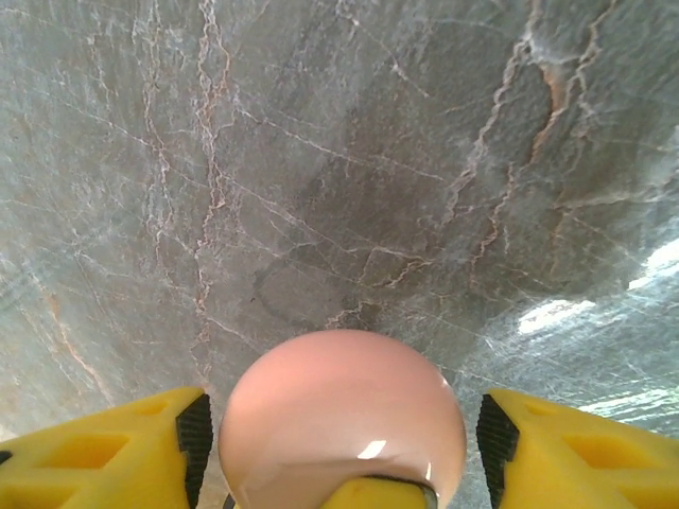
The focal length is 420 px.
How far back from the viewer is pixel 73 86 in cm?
11.5

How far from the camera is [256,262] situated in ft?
0.425

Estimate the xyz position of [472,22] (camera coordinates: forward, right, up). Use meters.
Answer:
(0.069, 0.022, 0.038)

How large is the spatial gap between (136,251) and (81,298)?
0.072 meters

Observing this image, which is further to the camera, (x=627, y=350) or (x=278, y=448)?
(x=627, y=350)

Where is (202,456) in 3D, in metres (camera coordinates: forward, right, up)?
(0.088, -0.030, -0.044)

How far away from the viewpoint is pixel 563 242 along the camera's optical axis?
0.085m

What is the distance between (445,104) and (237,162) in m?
0.056

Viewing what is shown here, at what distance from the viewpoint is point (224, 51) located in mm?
90

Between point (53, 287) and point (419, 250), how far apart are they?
0.646 feet

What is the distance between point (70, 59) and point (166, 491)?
10.9cm

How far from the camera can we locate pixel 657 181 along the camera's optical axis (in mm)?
72

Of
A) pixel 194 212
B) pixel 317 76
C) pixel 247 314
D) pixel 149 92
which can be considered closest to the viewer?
pixel 317 76

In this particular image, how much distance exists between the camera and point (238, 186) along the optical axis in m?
0.113

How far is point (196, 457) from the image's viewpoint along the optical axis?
0.085 metres

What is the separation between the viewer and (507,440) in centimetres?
7.8

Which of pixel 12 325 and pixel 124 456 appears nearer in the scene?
pixel 124 456
